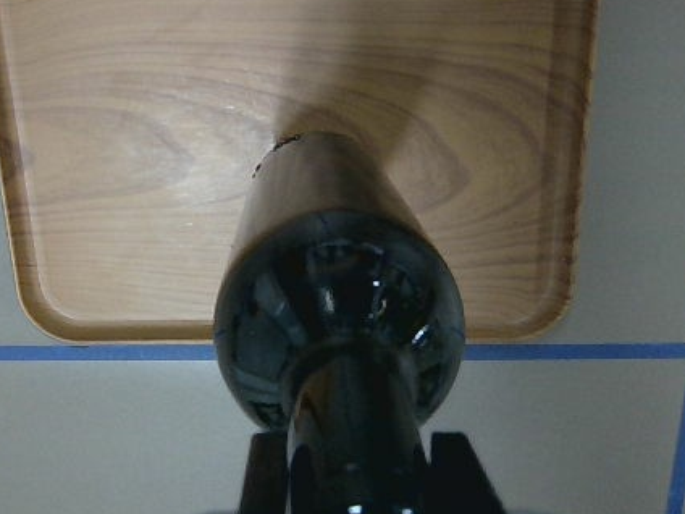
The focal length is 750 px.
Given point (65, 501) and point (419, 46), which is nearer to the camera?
point (419, 46)

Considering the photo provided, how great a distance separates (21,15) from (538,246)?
298 millimetres

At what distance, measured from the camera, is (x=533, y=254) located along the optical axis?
416mm

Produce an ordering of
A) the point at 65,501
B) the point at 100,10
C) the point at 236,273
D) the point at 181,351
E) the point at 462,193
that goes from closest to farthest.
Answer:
1. the point at 236,273
2. the point at 100,10
3. the point at 462,193
4. the point at 181,351
5. the point at 65,501

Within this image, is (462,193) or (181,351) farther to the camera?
(181,351)

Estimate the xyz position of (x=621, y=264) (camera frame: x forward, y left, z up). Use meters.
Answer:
(0.422, -0.153, -0.004)

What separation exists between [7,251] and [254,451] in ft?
1.04

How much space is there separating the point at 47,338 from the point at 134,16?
7.71 inches

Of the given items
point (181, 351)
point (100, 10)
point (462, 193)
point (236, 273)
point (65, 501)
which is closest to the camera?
point (236, 273)

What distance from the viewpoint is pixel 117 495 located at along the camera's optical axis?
47.9 centimetres

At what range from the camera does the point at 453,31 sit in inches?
14.59

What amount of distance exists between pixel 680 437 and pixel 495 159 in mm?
211

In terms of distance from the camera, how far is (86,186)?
39.9cm

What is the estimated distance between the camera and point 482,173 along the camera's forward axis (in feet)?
1.31

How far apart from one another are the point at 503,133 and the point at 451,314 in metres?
0.20

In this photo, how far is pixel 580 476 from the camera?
0.47 m

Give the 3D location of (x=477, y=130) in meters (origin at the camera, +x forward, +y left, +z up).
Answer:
(0.390, -0.070, 0.066)

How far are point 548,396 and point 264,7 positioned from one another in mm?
276

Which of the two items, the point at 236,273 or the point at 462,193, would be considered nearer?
the point at 236,273

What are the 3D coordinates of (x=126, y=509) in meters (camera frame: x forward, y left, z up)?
(0.484, 0.138, -0.162)

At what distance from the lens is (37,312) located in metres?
0.42

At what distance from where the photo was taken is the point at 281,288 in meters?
0.20

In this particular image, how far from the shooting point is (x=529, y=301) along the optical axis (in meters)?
0.43
